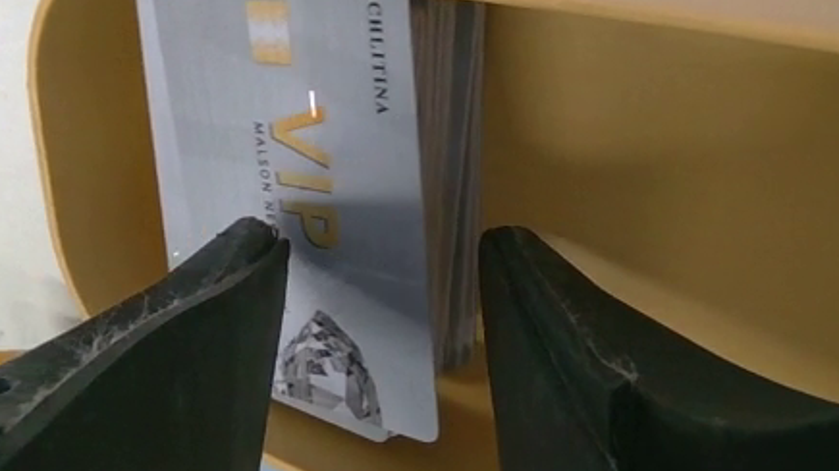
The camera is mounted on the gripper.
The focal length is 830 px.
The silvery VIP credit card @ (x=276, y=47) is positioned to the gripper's left.
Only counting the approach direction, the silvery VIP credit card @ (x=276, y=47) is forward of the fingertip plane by 2 cm.
